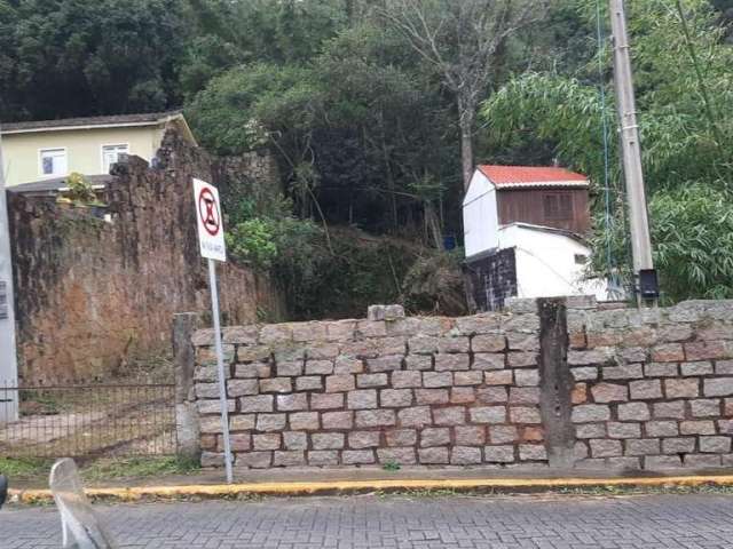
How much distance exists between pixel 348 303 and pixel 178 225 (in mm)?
12478

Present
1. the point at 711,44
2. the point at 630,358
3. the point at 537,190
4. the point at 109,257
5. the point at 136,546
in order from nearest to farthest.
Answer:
the point at 136,546 → the point at 630,358 → the point at 711,44 → the point at 109,257 → the point at 537,190

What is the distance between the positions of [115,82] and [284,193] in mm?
11295

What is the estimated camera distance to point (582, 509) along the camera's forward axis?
21.9 ft

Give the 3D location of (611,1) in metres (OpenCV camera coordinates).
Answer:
(2.97, -3.32, 9.19)

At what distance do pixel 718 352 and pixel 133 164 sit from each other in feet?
45.3

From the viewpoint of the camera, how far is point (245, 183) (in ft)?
96.7

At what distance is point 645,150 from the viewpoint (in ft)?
33.5

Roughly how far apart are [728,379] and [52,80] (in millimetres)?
35994

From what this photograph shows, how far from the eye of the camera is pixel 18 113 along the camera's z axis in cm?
3744

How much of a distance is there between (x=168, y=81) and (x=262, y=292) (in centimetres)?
1682

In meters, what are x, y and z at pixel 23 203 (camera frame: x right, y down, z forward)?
(-5.75, -1.20, 12.68)

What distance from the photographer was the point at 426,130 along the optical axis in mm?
33875

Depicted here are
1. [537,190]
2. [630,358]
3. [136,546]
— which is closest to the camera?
[136,546]

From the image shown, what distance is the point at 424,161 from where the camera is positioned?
3419 cm

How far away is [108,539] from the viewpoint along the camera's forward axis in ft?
10.9

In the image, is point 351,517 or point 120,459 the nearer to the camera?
point 351,517

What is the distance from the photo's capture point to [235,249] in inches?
1002

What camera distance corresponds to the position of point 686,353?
25.6 feet

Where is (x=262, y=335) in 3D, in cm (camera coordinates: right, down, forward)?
(-109, 65, 799)

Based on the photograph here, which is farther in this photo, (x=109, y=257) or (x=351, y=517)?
(x=109, y=257)

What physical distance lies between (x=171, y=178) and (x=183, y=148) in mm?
2622
